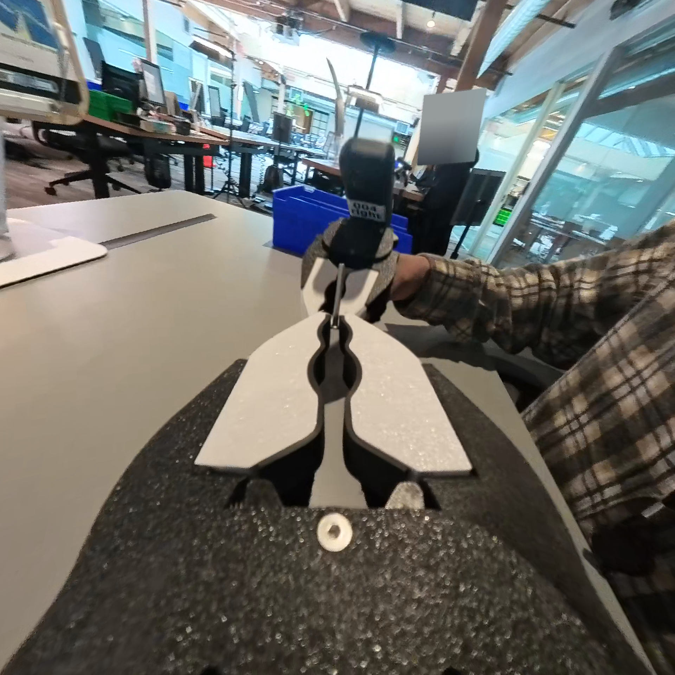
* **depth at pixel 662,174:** 89.2 inches.
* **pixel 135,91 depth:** 121.1 inches.
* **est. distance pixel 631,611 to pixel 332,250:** 13.8 inches.
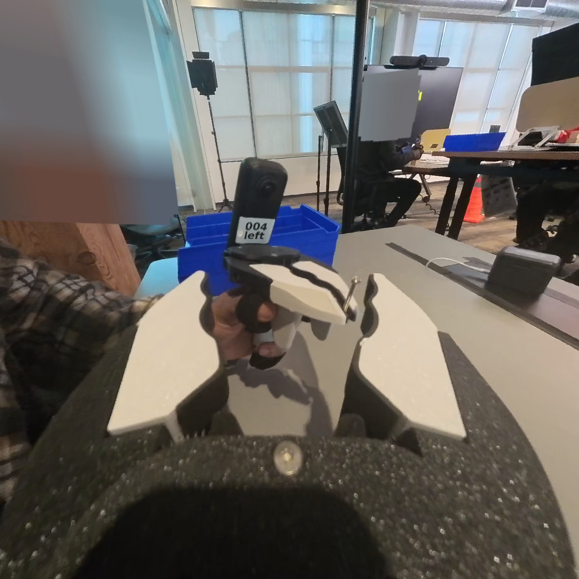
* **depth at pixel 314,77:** 165.4 inches.
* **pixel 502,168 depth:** 60.9 inches.
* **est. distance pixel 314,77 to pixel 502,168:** 158.9 inches.
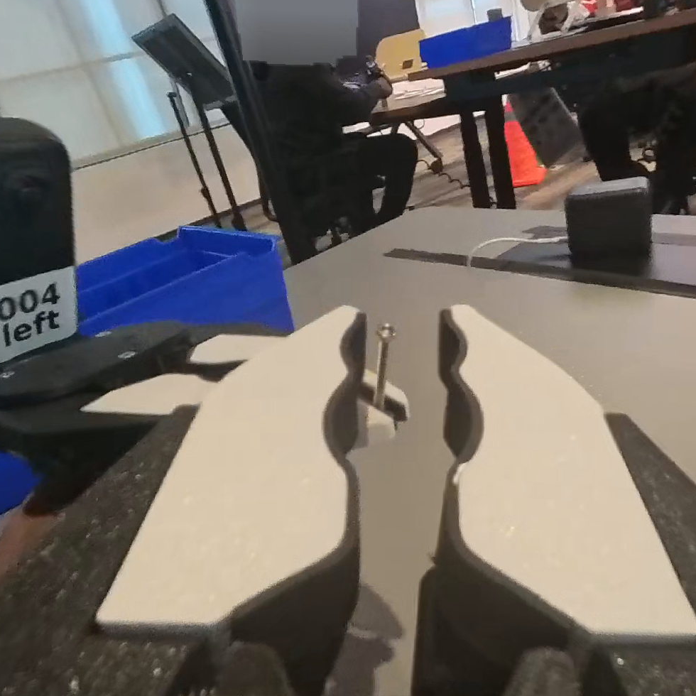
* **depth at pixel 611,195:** 19.9 inches.
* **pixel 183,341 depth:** 8.9 inches.
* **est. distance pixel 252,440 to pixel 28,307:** 6.7 inches.
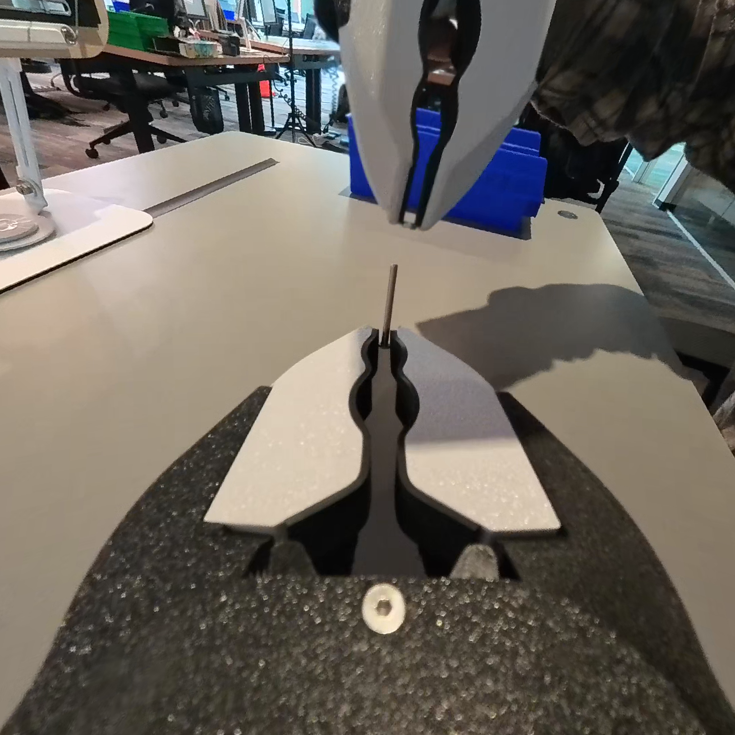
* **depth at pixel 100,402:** 9.3 inches.
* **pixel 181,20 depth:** 95.4 inches.
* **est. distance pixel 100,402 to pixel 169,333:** 2.8 inches.
